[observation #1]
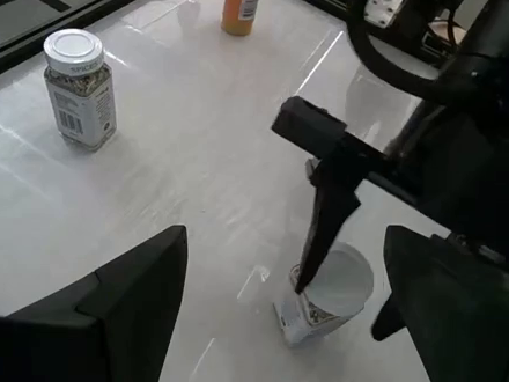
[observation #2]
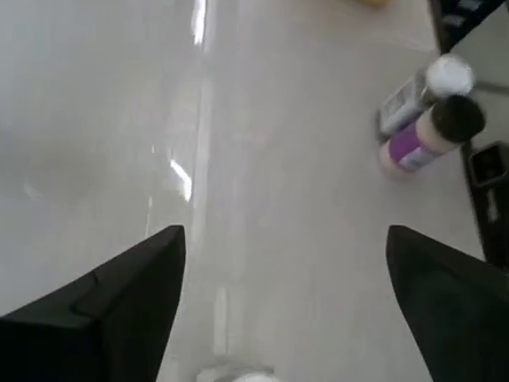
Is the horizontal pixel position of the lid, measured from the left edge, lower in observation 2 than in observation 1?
no

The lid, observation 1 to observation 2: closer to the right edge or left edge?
right edge

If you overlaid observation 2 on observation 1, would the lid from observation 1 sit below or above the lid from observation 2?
above

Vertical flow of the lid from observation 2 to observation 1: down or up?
up

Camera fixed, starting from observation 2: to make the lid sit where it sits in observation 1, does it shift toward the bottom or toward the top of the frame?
toward the top

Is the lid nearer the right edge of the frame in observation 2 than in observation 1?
yes

